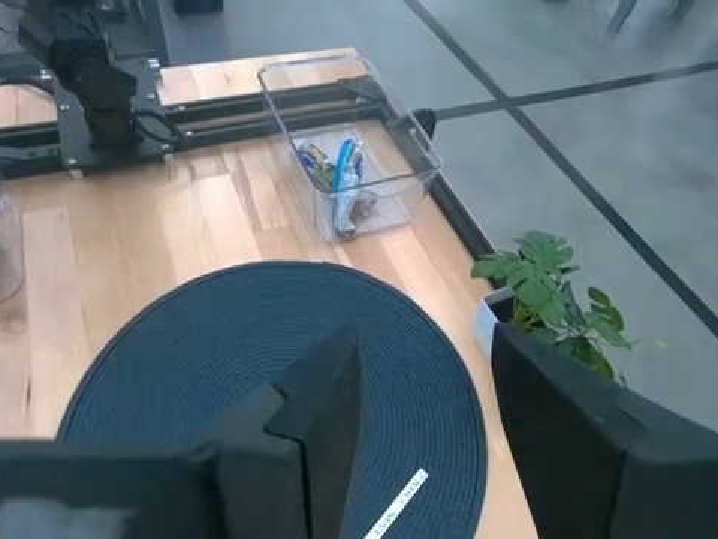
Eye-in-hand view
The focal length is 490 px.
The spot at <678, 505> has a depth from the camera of 2 inches.
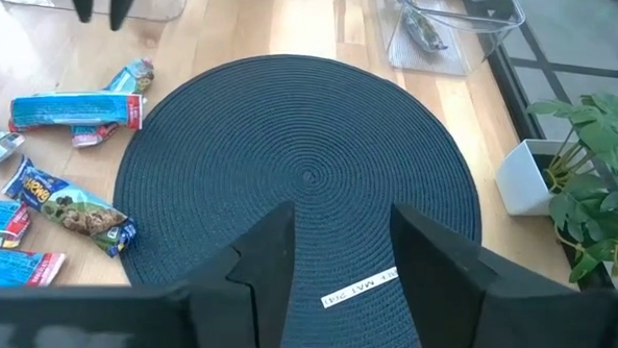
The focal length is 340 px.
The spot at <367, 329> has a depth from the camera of 12 inches.
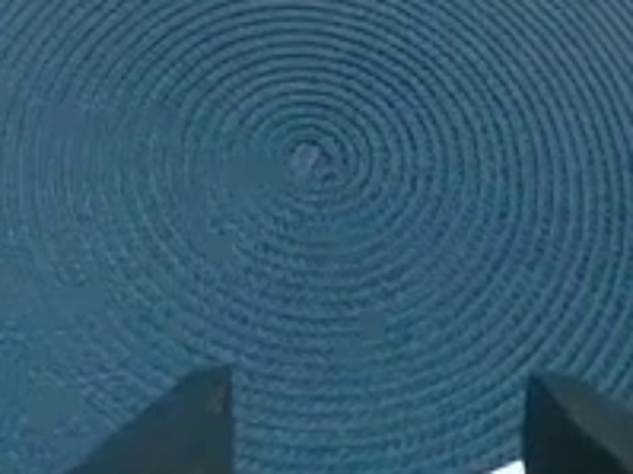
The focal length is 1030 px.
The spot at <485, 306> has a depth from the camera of 13 inches.
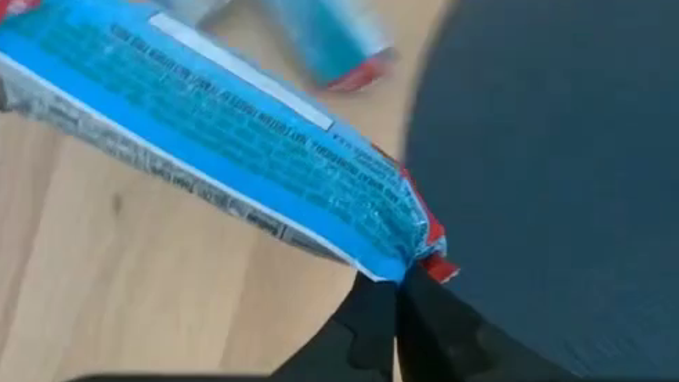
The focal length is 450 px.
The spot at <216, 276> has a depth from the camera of 8 inches.
